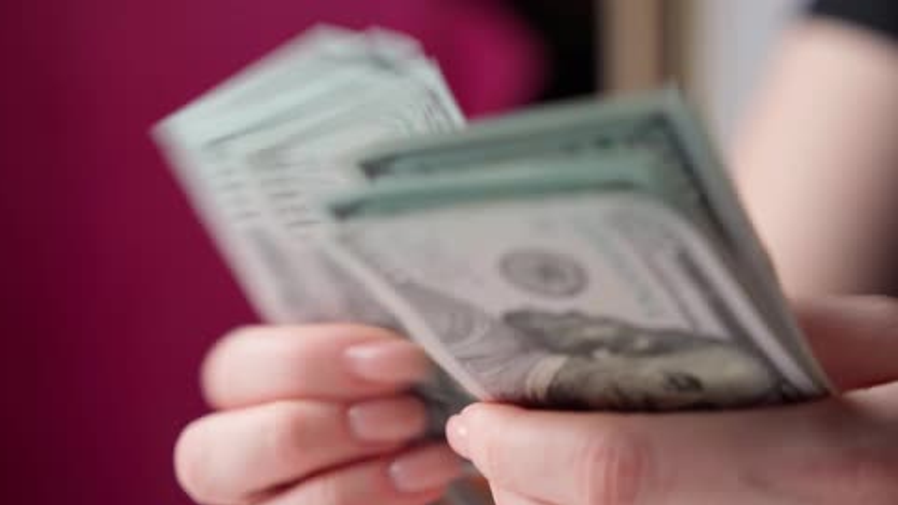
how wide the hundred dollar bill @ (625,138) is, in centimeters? 5.4cm
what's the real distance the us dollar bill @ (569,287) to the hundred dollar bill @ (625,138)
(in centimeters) 3.5cm
